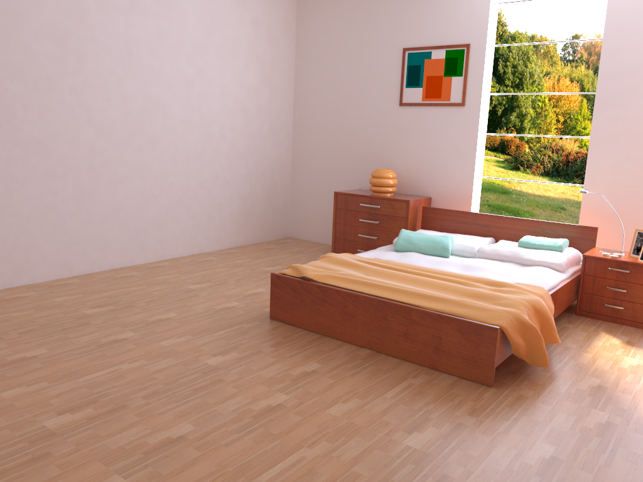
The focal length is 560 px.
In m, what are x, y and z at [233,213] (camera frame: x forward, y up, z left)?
(5.51, 0.27, 0.87)

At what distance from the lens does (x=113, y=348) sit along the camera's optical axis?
2.92 m

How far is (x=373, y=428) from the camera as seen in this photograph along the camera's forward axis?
2.22 meters

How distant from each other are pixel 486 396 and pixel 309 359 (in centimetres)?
89

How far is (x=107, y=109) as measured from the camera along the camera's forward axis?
428 centimetres

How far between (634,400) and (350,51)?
4064 mm

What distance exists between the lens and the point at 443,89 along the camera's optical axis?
4930 mm

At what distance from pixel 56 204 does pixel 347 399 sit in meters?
2.79

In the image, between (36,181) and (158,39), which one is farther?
(158,39)

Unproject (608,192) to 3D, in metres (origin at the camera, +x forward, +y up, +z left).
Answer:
(4.24, 0.37, -2.19)

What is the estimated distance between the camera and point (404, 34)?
16.7 feet

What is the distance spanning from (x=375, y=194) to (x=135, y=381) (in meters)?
3.10

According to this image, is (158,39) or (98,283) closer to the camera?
(98,283)

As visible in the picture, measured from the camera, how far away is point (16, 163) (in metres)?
3.81

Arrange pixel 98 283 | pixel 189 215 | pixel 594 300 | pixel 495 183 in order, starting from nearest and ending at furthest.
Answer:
pixel 594 300 → pixel 98 283 → pixel 189 215 → pixel 495 183

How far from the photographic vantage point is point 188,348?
295 centimetres

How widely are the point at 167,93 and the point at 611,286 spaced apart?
146 inches

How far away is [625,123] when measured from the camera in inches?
162

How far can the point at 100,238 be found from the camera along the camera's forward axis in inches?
173

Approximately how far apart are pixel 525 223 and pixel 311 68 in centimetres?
276

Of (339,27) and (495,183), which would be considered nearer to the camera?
(339,27)

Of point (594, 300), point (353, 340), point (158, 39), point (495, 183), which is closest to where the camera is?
point (353, 340)

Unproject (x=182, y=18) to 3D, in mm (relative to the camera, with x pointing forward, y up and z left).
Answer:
(4703, 1880, 1175)
